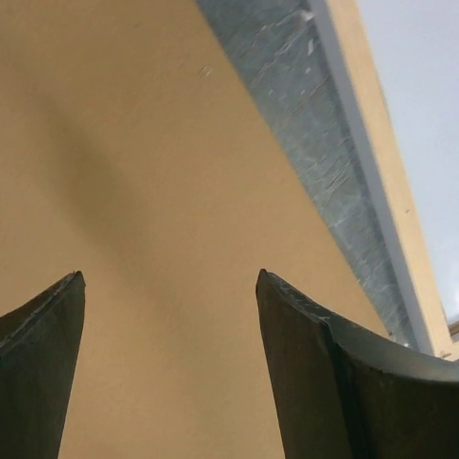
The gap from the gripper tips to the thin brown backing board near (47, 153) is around 11.8 cm.
